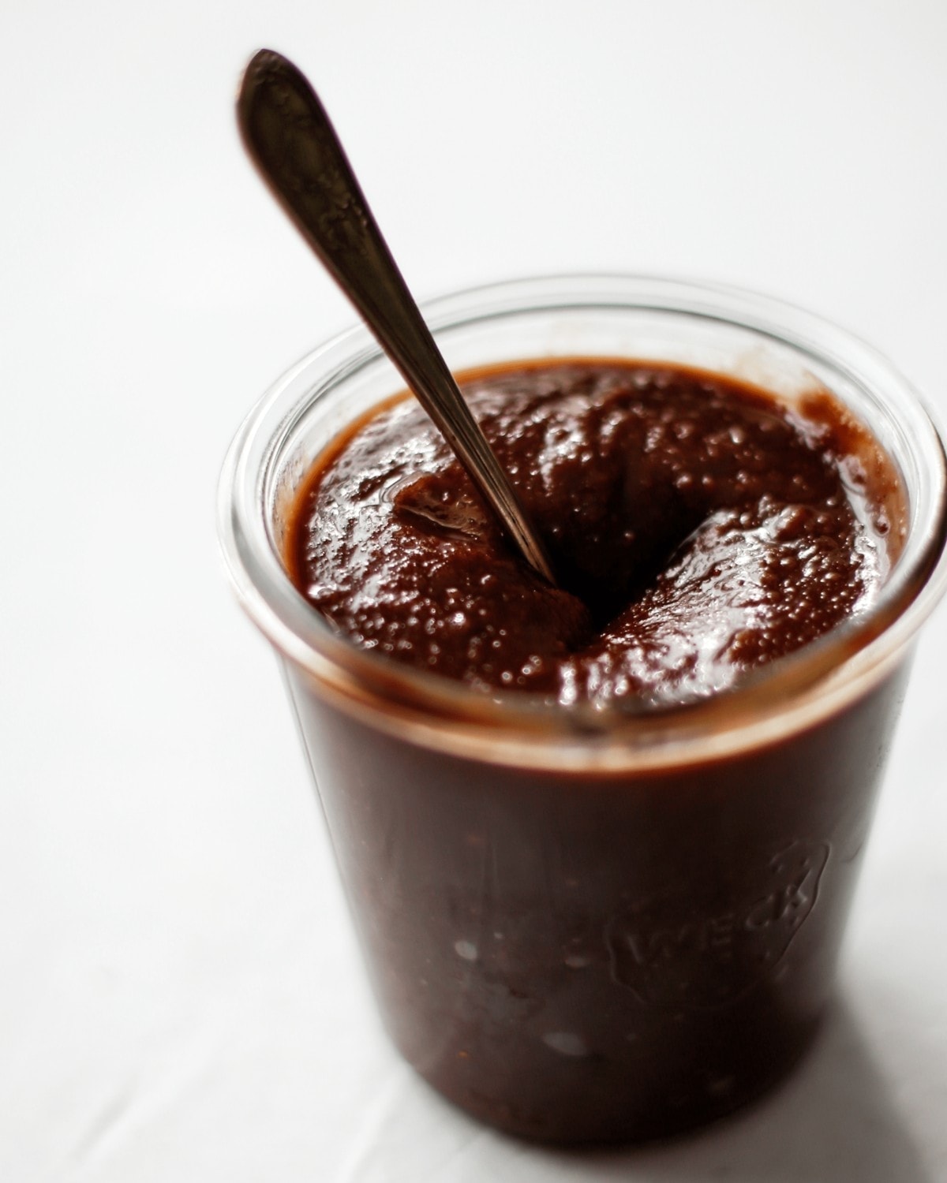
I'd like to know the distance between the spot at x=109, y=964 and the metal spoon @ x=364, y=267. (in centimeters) approx. 13 cm
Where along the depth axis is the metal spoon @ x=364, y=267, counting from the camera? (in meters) approx. 0.26 m
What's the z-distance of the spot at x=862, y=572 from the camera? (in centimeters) approx. 28 cm
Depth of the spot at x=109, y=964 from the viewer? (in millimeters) approx. 333 mm
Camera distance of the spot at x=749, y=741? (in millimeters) approx. 249 mm
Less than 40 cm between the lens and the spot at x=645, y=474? yes
